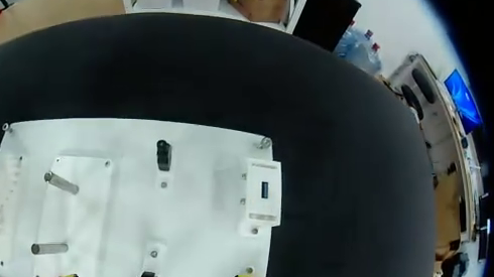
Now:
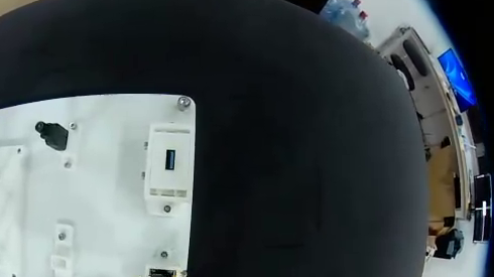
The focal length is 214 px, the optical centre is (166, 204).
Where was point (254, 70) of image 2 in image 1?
[308, 116]
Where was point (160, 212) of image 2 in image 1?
[249, 233]
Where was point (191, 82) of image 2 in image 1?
[262, 124]
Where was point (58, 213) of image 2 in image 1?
[150, 230]
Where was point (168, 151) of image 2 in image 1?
[263, 183]
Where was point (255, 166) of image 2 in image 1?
[313, 198]
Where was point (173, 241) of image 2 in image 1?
[257, 259]
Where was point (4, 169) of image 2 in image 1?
[85, 180]
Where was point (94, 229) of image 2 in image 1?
[188, 247]
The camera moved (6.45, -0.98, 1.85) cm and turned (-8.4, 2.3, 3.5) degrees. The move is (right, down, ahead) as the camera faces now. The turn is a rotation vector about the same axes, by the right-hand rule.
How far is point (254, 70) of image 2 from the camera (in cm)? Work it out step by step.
In image 1: (308, 116)
Lens distortion: too large to triangulate
Depth by eye ~ 15.7 cm
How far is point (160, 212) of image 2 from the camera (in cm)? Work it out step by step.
In image 1: (249, 233)
Lens distortion: too large to triangulate
Depth by eye ~ 14.7 cm
